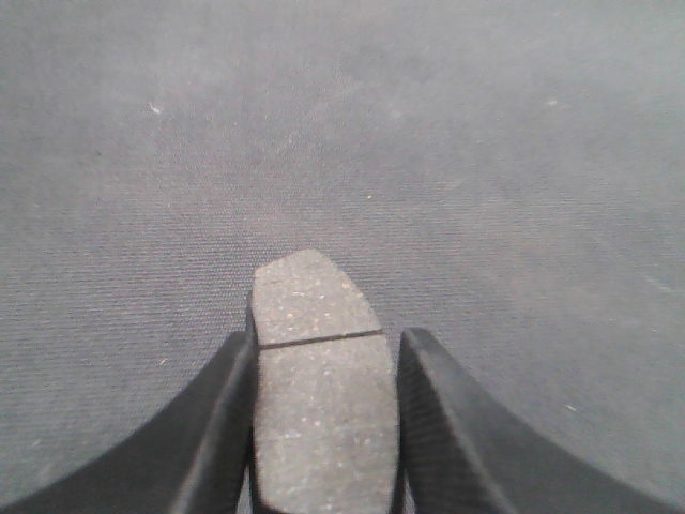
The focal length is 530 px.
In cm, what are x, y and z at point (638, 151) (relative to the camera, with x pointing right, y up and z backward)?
(21.4, 5.7, -37.1)

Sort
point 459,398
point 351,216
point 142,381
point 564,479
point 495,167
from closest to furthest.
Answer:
point 564,479, point 459,398, point 142,381, point 351,216, point 495,167

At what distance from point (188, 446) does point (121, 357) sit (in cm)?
19.5

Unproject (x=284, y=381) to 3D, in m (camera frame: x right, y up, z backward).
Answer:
(-0.010, -0.031, -0.110)

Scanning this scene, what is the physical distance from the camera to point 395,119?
14.34 inches

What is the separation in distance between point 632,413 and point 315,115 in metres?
0.250

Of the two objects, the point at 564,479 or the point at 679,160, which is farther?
the point at 679,160

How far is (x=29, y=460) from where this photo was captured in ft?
0.723

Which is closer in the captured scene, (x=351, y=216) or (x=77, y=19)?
(x=351, y=216)

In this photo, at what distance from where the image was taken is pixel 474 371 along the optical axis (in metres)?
0.264

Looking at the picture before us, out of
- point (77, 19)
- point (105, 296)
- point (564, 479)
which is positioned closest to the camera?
point (564, 479)

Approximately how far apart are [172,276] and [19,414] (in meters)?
0.089

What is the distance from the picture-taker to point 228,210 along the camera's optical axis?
30.4 centimetres

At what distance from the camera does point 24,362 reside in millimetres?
243

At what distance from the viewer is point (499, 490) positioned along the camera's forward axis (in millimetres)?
63

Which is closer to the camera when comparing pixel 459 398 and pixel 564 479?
pixel 564 479

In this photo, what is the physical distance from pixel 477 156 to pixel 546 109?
7.9 cm

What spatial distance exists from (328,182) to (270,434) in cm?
23.2

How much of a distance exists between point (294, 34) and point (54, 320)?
0.268 metres

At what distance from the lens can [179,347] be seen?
25.5 centimetres

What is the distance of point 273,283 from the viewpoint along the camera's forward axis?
6.10 inches

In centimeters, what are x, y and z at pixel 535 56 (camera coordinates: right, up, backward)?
(16.4, 14.2, -42.4)

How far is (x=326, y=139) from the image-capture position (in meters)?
0.345
